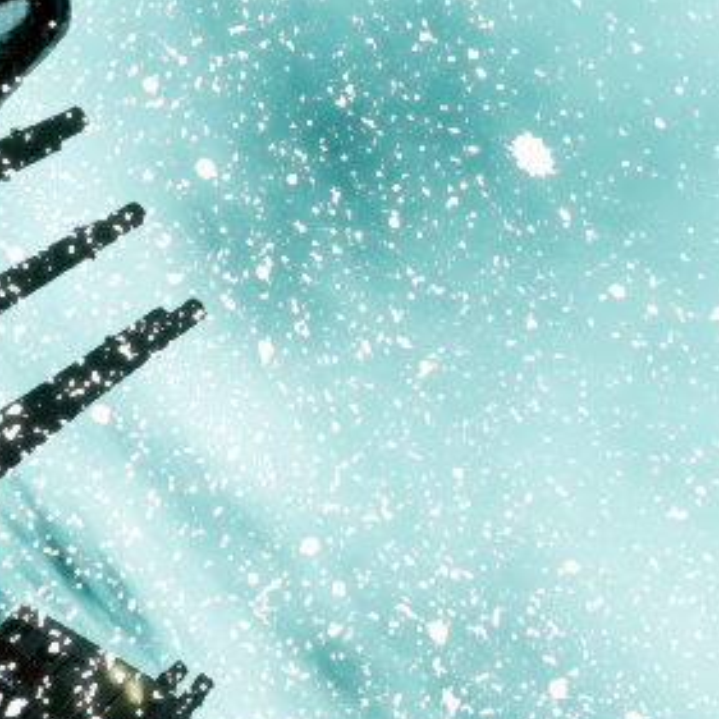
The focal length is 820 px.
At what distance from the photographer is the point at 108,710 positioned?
42836mm

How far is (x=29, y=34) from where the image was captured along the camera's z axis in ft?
63.4

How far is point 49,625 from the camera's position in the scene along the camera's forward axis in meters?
54.0

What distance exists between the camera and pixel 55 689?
1877 inches

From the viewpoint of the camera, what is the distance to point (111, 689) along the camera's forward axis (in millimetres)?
44328

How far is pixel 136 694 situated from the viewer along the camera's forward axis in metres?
40.1

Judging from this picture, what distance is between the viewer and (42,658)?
2015 inches
